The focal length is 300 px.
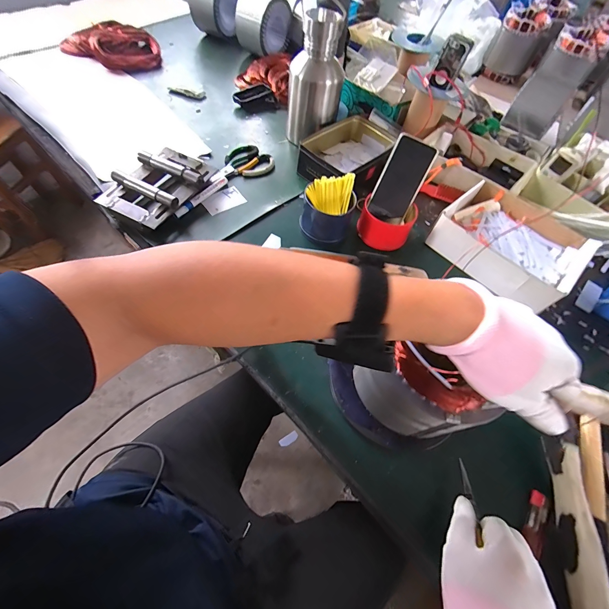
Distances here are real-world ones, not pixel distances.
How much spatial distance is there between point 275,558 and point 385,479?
0.211m

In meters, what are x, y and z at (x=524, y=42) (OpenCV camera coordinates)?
(0.750, -0.894, 1.007)

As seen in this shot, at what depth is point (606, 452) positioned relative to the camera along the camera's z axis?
0.419 metres

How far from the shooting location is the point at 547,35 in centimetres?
98.8

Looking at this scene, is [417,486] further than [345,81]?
No

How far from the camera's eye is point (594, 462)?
399 mm

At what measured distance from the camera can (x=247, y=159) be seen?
70.1 centimetres

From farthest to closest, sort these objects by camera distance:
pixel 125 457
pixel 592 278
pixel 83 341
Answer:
pixel 592 278
pixel 125 457
pixel 83 341

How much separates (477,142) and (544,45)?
0.658 meters

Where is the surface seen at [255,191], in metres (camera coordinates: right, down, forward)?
(-0.108, -0.250, 0.653)

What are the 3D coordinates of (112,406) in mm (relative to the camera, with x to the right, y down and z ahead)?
(-727, 385, 1120)

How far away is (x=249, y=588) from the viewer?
39.0 cm

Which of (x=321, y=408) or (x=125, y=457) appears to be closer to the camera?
(x=321, y=408)

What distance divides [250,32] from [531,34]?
93.9 centimetres

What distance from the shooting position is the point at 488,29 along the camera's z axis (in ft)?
3.281

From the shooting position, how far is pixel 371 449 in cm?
39.5

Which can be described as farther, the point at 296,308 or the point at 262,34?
the point at 262,34

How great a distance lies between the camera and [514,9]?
1011 millimetres

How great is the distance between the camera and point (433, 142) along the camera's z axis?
2.468 ft

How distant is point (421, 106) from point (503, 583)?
90.5cm

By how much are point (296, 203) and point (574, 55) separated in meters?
1.083

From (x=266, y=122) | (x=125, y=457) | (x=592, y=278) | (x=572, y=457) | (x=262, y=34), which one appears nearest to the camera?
(x=572, y=457)

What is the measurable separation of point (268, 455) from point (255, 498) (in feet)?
0.445
